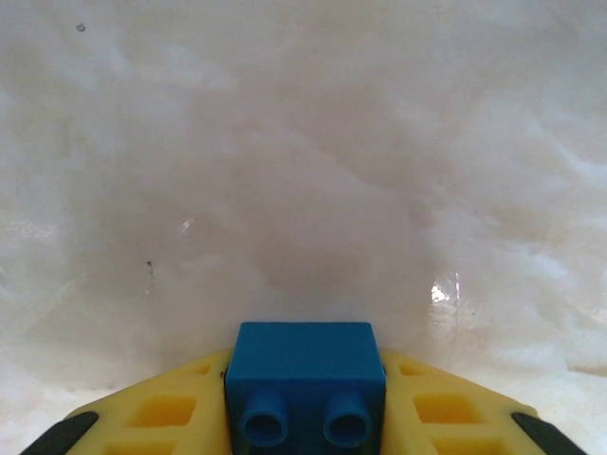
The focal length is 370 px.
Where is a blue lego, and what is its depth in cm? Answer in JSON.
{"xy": [306, 381], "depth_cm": 7.2}
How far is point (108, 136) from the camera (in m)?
0.075
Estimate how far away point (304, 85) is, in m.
0.072
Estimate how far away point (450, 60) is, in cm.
7.0
